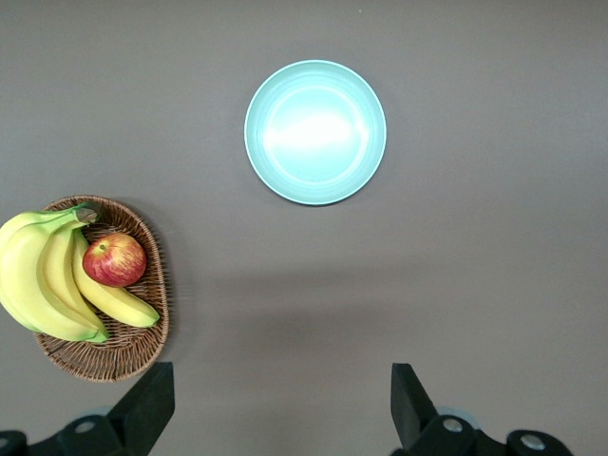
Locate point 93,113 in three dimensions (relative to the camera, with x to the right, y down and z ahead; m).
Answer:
(-0.309, -0.172, 0.528)

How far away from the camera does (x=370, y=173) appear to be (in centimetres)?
52.2

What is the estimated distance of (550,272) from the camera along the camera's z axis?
0.56 meters

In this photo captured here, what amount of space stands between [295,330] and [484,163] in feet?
1.23

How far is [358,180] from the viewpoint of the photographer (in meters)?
0.53

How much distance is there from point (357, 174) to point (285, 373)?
1.071 ft

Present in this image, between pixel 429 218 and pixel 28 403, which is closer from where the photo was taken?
pixel 429 218

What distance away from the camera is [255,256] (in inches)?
21.79

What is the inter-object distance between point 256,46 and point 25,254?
403 mm

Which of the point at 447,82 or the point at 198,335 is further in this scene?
the point at 198,335

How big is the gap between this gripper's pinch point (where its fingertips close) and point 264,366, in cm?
43.9

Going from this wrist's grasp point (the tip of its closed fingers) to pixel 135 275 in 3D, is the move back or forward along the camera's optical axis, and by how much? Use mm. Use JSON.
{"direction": "forward", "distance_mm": 338}

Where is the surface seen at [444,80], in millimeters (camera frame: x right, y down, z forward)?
(195, -216, 521)

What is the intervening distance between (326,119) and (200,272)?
0.29m

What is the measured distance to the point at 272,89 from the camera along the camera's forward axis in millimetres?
511

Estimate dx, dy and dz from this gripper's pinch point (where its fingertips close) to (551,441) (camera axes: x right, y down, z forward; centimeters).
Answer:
(7.4, -0.8, -7.0)

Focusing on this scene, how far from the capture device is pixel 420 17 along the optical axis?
51.1 centimetres

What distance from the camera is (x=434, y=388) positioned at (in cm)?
57.7

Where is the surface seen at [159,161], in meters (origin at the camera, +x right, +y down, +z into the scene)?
(-0.216, -0.104, 0.536)

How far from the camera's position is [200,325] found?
567 millimetres

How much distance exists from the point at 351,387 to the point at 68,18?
0.68 m

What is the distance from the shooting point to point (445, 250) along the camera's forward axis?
55.1cm

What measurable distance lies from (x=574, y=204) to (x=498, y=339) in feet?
0.76

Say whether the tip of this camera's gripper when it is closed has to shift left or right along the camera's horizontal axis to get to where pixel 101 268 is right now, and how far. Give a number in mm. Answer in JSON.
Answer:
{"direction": "left", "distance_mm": 262}
